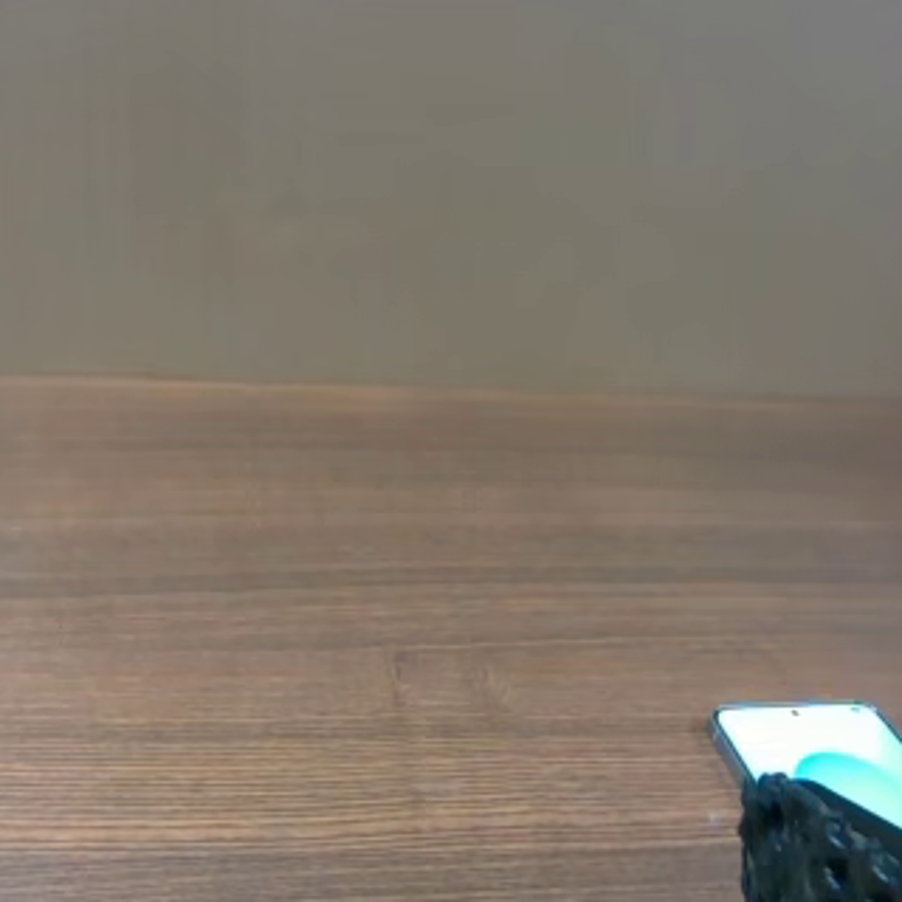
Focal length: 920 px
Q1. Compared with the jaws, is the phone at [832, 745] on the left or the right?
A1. Right.

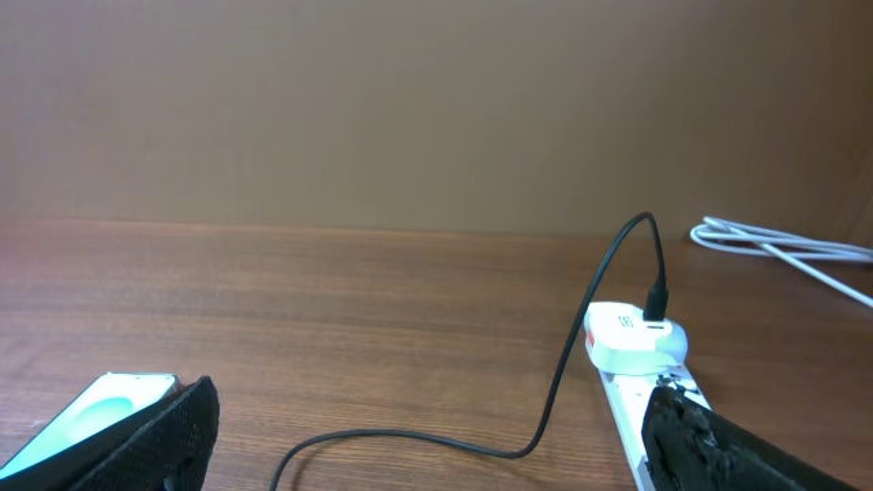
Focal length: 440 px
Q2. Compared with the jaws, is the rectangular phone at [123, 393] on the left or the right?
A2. Left.

